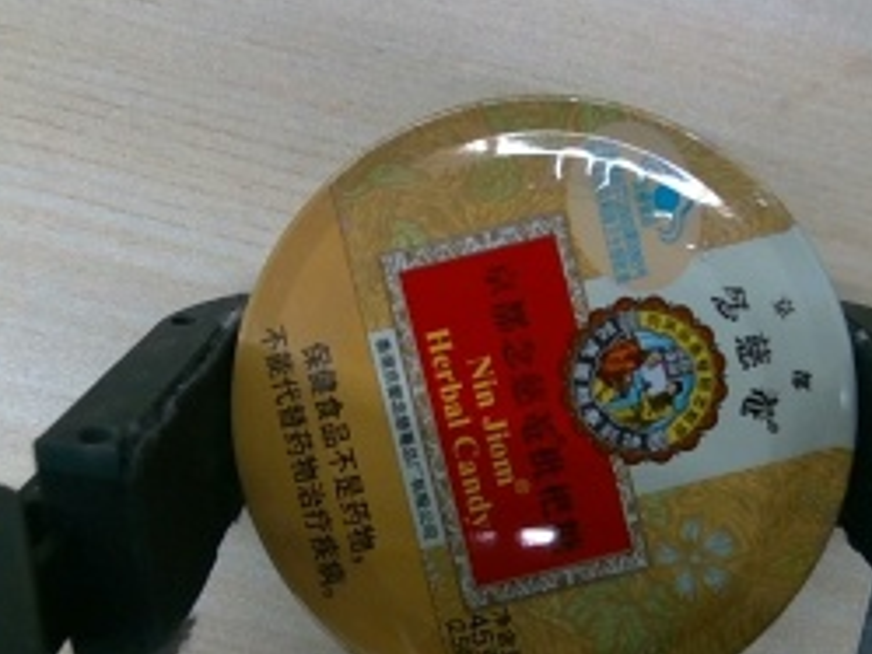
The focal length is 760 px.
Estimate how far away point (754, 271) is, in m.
0.073
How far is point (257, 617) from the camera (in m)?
0.108
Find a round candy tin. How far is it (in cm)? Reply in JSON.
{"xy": [544, 400], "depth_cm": 7.3}
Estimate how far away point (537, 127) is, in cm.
7.5
